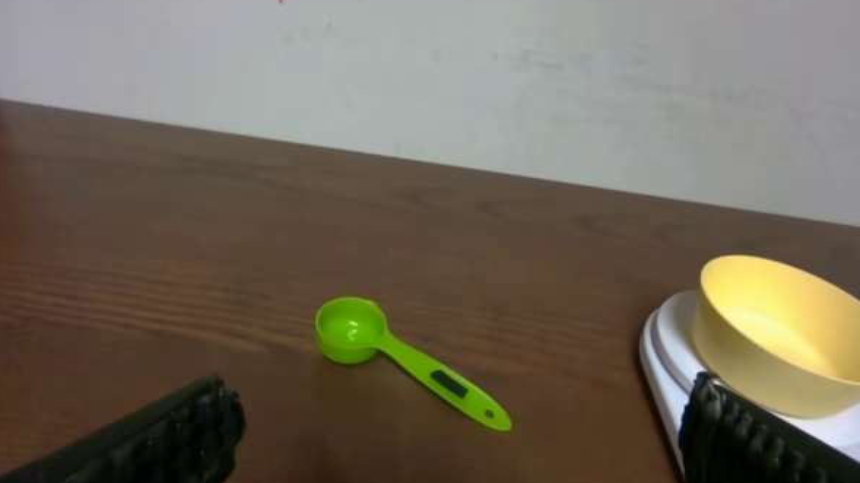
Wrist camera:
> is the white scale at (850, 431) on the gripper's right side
yes
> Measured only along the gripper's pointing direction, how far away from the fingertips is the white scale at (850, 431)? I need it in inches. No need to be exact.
about 5 inches
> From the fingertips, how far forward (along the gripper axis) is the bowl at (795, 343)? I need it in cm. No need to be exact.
about 20 centimetres
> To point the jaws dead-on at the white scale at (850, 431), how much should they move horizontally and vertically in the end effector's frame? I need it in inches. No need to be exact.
right: 9 inches / down: 6 inches
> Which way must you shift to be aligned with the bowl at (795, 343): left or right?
right
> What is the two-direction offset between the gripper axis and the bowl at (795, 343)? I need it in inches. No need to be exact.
right: 9 inches / down: 5 inches
